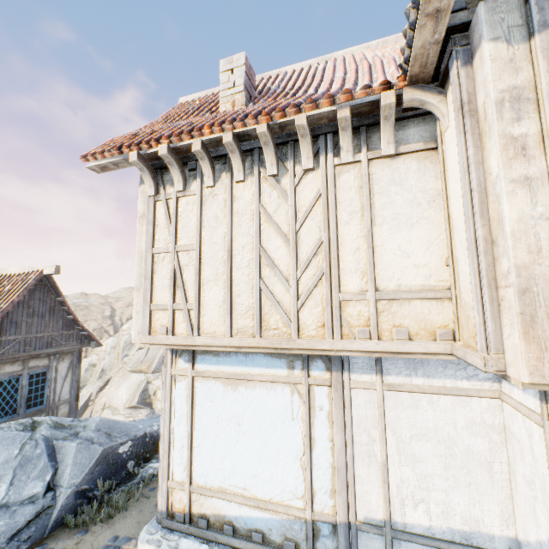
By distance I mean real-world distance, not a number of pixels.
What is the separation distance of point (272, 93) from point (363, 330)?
15.7 ft

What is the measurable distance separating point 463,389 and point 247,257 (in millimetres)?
3260

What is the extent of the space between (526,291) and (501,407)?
224 centimetres

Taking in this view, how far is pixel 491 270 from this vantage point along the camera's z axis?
2.24m

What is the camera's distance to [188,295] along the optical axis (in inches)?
165

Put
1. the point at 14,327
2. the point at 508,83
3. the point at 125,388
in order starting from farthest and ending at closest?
the point at 125,388, the point at 14,327, the point at 508,83

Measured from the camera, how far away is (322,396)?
3.97 meters

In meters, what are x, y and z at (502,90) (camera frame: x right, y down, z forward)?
(1.77, -1.43, 2.13)

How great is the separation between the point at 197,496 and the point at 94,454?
4097mm

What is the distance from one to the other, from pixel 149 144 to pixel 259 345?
3392 millimetres

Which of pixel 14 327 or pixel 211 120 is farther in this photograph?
pixel 14 327

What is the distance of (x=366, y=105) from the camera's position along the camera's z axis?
329 cm

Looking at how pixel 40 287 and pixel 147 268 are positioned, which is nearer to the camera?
pixel 147 268

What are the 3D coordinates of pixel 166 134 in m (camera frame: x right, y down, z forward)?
(-1.59, -2.07, 4.04)

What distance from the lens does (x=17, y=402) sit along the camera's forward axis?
9.03 meters

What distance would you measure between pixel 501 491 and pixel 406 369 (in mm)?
1637

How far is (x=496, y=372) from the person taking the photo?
2.15 meters

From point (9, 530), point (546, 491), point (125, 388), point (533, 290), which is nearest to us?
point (533, 290)

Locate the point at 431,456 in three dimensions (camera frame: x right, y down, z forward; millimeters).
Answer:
(1988, 2315, 3486)

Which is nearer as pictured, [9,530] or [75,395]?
[9,530]

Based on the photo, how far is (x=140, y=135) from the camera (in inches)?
186

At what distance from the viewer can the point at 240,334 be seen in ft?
12.6

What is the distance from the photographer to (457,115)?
250 centimetres
